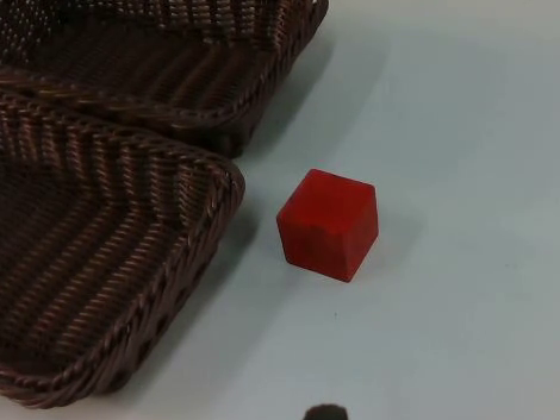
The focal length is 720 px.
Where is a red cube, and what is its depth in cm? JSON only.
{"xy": [329, 217], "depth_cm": 46.2}
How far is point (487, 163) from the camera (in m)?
0.557
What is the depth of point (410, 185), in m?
0.546
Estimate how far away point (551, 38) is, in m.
0.655
